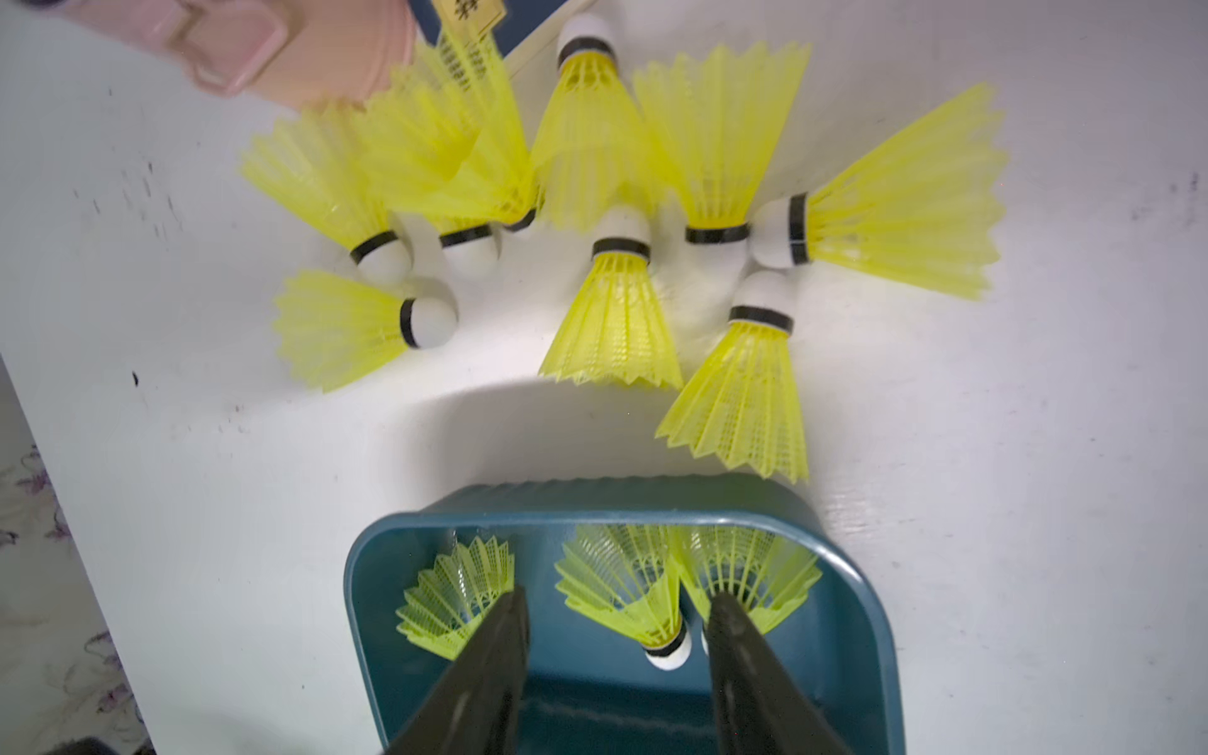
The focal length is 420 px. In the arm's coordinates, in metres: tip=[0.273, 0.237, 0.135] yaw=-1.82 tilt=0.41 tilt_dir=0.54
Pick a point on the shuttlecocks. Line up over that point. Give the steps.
Shuttlecocks: at (614, 326)
Spot straight below the gripper: (680, 437)
Gap right in the image ~ -0.024 m
Gap up in the image ~ 0.055 m
Image right, in the arm's axes = (cos(yaw), sin(yaw)) = (cos(-1.82), sin(-1.82)) = (-0.247, -0.969)
Image up, in the arm's axes = (-sin(yaw), cos(yaw)) = (0.969, -0.247)
Move = gap right * image right + gap up * image up = -0.024 * (-0.247, -0.969) + 0.055 * (0.969, -0.247) = (0.059, 0.010) m
Target = tip + move = (0.273, 0.237) + (0.059, 0.010) = (0.332, 0.247) m
Distance to move = sqrt(0.059**2 + 0.010**2) = 0.060 m
Lined up before moving (within 0.02 m)? 0.060 >= 0.02, so no
